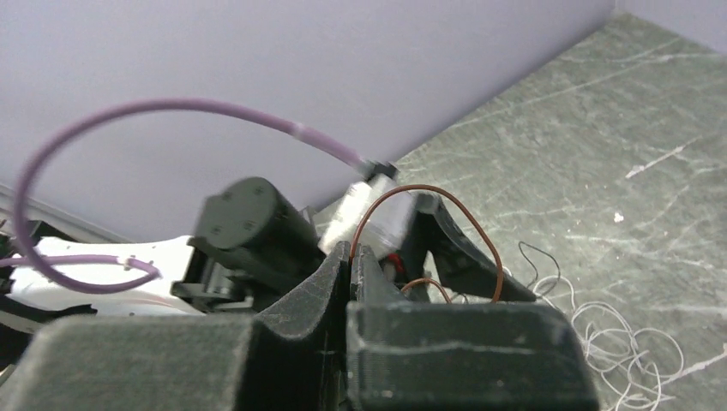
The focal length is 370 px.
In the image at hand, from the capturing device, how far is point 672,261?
440mm

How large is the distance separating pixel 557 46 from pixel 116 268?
77.6 cm

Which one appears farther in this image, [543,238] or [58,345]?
[543,238]

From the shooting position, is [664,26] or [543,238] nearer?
[543,238]

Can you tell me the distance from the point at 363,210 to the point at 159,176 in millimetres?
554

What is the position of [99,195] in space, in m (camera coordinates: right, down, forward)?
(-0.452, -0.013, 0.616)

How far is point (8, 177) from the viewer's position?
1.809 feet

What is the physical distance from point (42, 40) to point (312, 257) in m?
0.465

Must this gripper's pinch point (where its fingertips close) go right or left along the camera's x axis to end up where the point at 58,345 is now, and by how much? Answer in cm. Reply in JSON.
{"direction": "left", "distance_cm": 2.1}

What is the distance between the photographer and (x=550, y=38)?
26.80 inches

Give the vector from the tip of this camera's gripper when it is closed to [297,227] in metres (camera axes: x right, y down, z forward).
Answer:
(-0.045, -0.002, 0.110)

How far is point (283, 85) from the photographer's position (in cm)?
58.5

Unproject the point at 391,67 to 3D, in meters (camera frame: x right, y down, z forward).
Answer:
(0.035, -0.229, 0.622)

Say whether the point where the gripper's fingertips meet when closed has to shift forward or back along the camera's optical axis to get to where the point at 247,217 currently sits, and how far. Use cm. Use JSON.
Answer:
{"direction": "forward", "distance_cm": 9.5}

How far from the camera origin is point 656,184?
492 mm

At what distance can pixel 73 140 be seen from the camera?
543 millimetres

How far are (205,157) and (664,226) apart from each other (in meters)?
0.679

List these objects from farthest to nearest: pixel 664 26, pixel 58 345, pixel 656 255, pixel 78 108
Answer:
pixel 664 26
pixel 78 108
pixel 656 255
pixel 58 345

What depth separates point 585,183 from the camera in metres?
0.539

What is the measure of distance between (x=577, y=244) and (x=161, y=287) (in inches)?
19.55

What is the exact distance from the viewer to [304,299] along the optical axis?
8.6cm

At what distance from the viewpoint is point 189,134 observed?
0.593 meters

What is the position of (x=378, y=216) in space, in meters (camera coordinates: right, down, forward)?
(0.005, 0.007, 0.204)

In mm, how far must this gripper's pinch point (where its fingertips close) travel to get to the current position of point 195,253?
237

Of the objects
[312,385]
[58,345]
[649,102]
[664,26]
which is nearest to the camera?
[58,345]

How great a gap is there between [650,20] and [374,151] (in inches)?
20.61

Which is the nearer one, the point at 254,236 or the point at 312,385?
the point at 312,385
